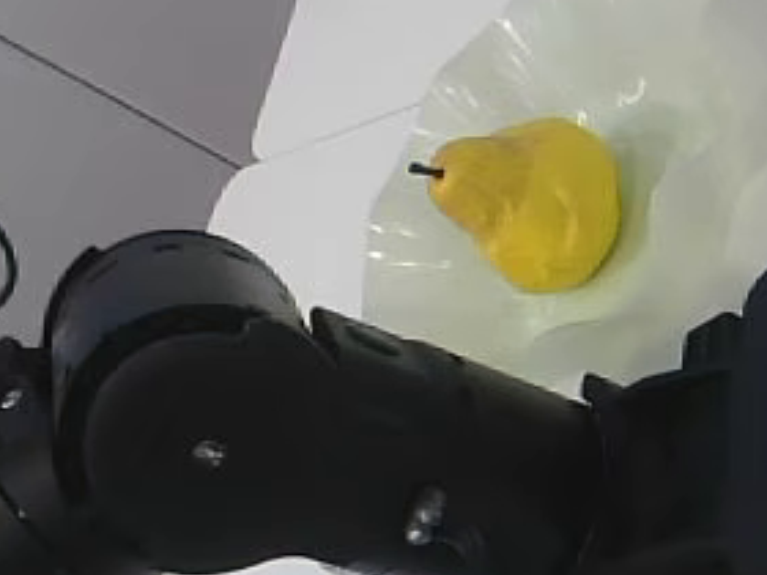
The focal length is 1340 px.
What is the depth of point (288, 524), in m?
0.30
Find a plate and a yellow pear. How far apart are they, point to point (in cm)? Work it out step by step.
Plate: at (699, 58), depth ≈ 55.7 cm
Yellow pear: at (530, 201), depth ≈ 55.0 cm
Gap across the image ≈ 9.2 cm
Depth gap = 55.7 - 55.0 = 0.7 cm
Distance = √(gap across the image² + depth gap²) = √(9.2² + 0.7²) = 9.2 cm
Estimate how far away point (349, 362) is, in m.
0.30
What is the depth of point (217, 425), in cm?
28.3
